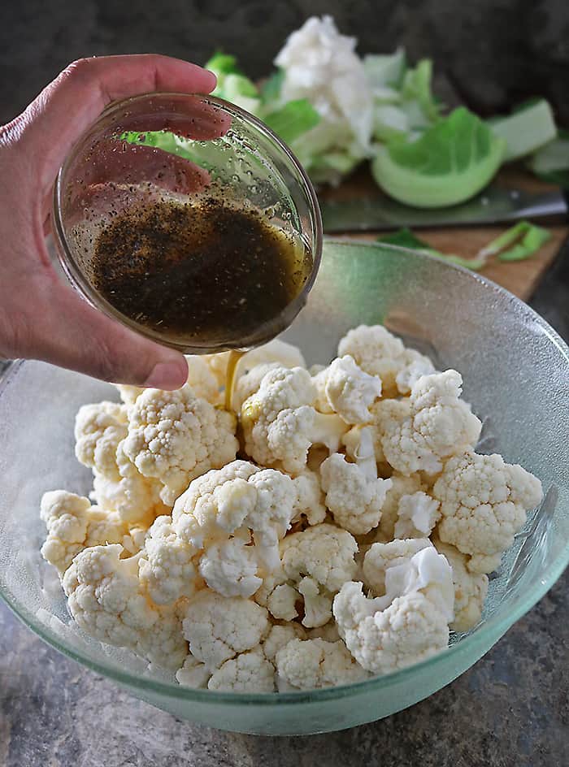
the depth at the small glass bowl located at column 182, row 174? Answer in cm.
53.5cm

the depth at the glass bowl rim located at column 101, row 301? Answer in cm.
49.5cm

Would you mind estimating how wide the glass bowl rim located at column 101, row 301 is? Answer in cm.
10.0cm

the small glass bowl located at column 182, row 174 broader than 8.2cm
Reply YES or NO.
YES

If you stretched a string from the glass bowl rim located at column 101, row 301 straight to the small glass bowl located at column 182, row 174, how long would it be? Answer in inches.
2.8in

